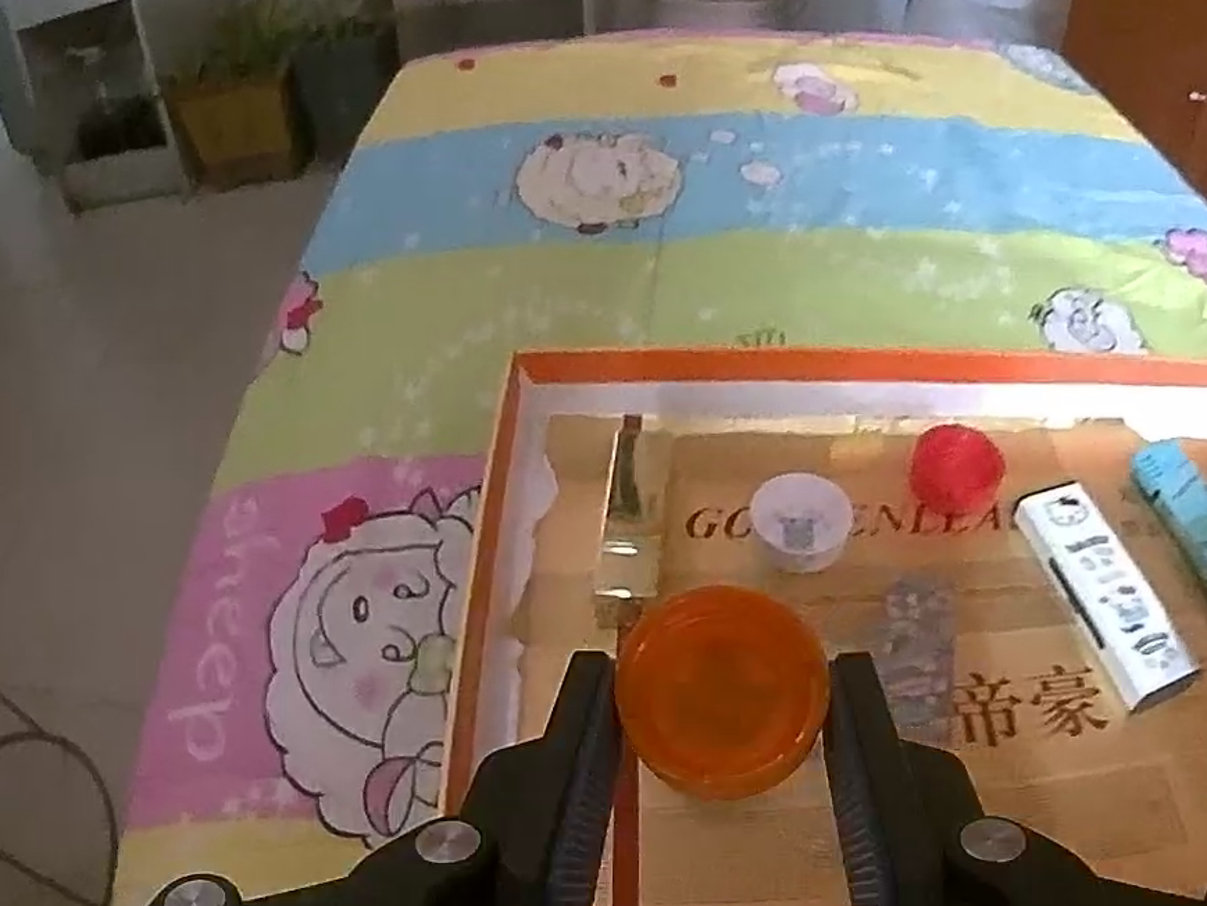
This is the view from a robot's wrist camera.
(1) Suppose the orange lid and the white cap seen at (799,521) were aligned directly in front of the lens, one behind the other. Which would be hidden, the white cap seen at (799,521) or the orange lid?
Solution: the white cap
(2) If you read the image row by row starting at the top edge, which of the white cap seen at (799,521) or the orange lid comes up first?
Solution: the white cap
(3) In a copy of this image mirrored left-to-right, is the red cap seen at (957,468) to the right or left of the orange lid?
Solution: left
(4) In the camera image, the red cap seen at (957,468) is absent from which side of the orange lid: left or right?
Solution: left
